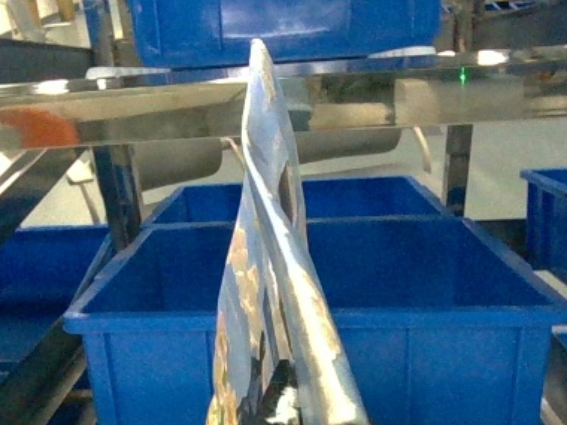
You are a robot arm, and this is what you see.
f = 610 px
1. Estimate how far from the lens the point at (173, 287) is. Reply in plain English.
It's roughly 89.1 cm from the lens.
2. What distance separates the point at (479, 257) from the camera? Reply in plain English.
It's 76.0 cm away.
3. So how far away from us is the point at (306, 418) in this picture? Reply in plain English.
It's 7.7 cm away.
